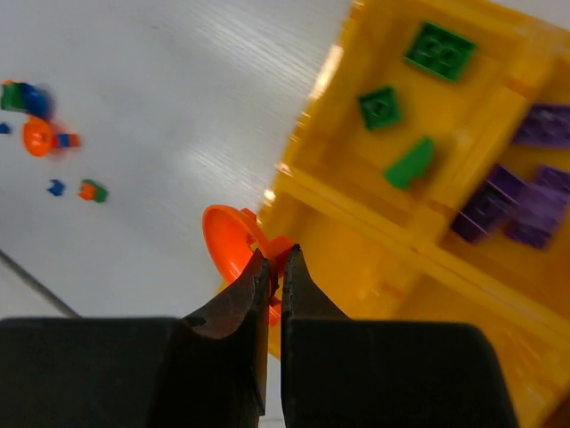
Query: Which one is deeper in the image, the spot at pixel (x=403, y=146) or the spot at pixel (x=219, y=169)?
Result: The spot at pixel (x=219, y=169)
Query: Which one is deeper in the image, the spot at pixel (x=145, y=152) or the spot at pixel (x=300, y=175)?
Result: The spot at pixel (x=145, y=152)
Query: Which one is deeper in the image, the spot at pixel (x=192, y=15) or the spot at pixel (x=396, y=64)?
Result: The spot at pixel (x=192, y=15)
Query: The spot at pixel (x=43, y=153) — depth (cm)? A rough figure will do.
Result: 42cm
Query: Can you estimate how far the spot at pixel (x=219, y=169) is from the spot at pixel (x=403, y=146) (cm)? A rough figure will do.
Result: 19cm
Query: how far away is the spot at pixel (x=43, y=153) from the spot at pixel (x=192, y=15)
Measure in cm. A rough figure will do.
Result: 25cm
